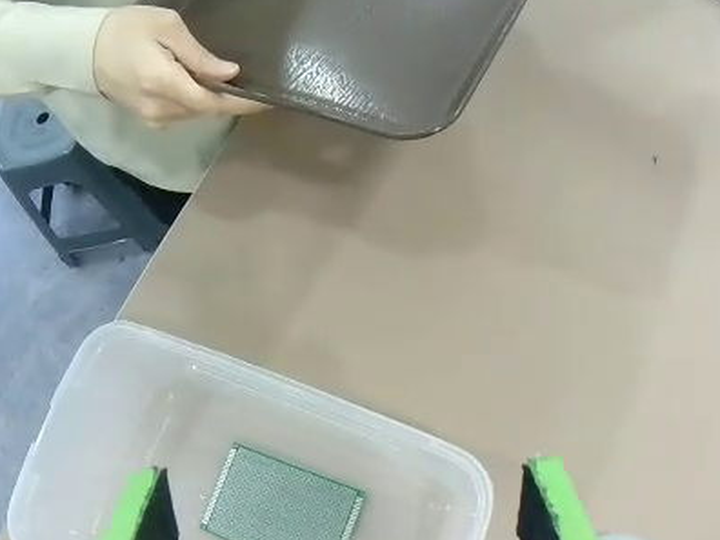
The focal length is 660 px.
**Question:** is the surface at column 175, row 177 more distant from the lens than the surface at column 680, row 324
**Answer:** yes

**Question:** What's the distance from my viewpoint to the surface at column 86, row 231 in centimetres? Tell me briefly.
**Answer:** The depth is 169.9cm.

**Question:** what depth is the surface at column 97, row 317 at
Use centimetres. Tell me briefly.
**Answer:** 159.8cm or so.

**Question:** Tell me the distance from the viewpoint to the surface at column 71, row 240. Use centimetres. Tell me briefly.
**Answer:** It's roughly 163.7cm from the lens.

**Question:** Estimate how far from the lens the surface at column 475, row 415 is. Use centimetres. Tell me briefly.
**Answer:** 52.0cm from the camera.

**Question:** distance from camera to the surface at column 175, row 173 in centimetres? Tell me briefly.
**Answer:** Its depth is about 73.3cm.

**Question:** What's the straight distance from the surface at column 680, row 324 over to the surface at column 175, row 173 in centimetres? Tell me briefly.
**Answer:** 55.8cm

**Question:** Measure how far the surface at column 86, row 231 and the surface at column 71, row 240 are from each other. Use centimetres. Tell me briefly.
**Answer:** Straight line: 7.0cm.

